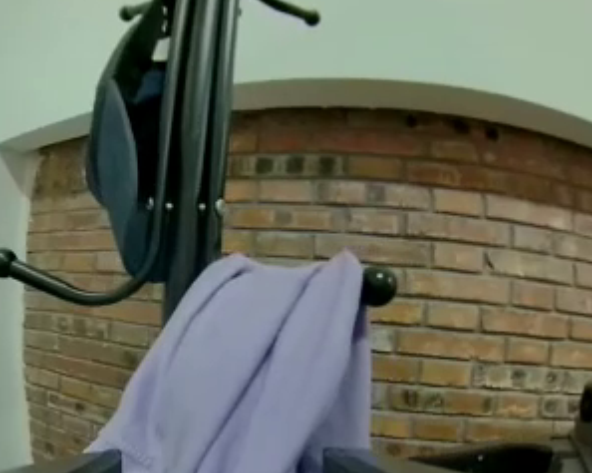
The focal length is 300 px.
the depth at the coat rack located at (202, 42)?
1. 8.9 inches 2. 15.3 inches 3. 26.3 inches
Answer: 1. 8.9 inches
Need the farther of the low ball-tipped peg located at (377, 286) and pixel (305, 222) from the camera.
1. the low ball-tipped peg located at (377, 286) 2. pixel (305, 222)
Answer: 2. pixel (305, 222)
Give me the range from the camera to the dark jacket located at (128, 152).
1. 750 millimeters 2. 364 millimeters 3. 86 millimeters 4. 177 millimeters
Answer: 4. 177 millimeters
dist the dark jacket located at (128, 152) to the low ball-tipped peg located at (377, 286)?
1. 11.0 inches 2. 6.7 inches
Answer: 2. 6.7 inches
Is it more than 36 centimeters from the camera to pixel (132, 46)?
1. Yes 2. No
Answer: 2. No
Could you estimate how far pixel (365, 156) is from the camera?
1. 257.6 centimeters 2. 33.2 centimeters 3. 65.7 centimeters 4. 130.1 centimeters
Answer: 3. 65.7 centimeters
